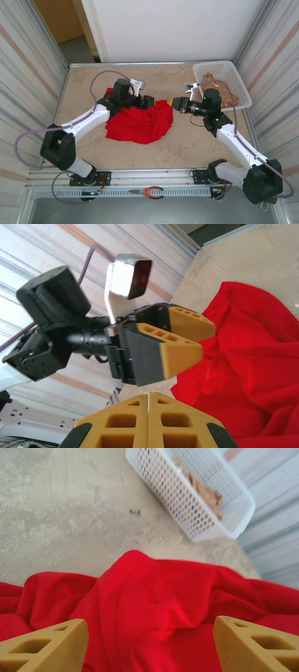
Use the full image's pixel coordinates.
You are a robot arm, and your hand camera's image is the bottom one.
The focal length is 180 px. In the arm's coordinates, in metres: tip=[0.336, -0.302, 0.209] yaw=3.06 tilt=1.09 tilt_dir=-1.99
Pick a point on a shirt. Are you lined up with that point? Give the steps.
Shirt: pixel (158, 606)
Going straight down, the gripper lands at: (69, 648)
Gap right in the picture ≈ 0.031 m
Gap up in the picture ≈ 0.023 m
Picture right, in the arm's axes = (cos(yaw), sin(yaw)) = (cos(3.06), sin(3.06)) = (-0.997, 0.082)
Picture up, in the arm's axes = (-sin(yaw), cos(yaw)) = (-0.082, -0.997)
Move = gap right × picture right + gap up × picture up = 0.031 × (-0.997, 0.082) + 0.023 × (-0.082, -0.997) = (-0.033, -0.020) m
Goal = tip + move = (0.336, -0.302) + (-0.033, -0.020) = (0.303, -0.322) m
Length of the move = √((-0.033)² + (-0.020)²) = 0.039 m
Lined up (within 0.02 m)? 0.039 ≥ 0.02, so no
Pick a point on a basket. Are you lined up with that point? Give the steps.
Basket: pixel (196, 508)
Going straight down, the gripper lands at: (69, 648)
Gap right in the picture ≈ 0.175 m
Gap up in the picture ≈ 0.262 m
Picture right, in the arm's axes = (cos(yaw), sin(yaw)) = (cos(3.06), sin(3.06)) = (-0.997, 0.082)
Picture up, in the arm's axes = (-sin(yaw), cos(yaw)) = (-0.082, -0.997)
Move = gap right × picture right + gap up × picture up = 0.175 × (-0.997, 0.082) + 0.262 × (-0.082, -0.997) = (-0.196, -0.247) m
Goal = tip + move = (0.336, -0.302) + (-0.196, -0.247) = (0.140, -0.549) m
Length of the move = √((-0.196)² + (-0.247)²) = 0.315 m
Lined up (within 0.02 m)? 0.315 ≥ 0.02, so no
